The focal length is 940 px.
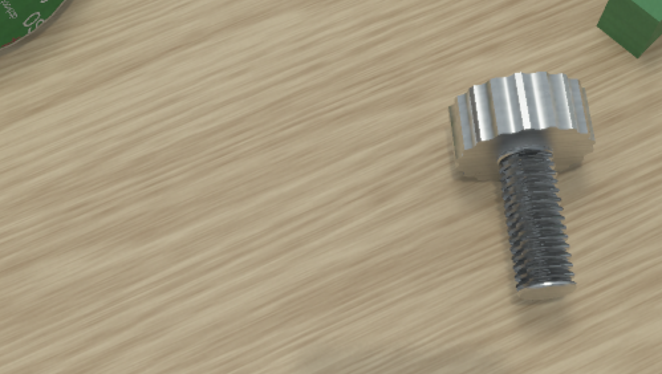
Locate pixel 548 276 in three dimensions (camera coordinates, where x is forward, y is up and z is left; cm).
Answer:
(23.6, -2.3, -5.5)

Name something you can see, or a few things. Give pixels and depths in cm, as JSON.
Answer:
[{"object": "bolt", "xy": [523, 154], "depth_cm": 24.8}]

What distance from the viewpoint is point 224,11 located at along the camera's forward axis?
0.296m

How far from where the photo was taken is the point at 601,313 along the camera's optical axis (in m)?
0.259

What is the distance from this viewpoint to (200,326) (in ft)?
0.855

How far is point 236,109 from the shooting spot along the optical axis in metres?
0.284

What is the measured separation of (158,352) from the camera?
0.848ft

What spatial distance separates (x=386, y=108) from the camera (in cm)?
28.2

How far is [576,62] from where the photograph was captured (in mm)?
286

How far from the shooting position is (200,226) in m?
0.271
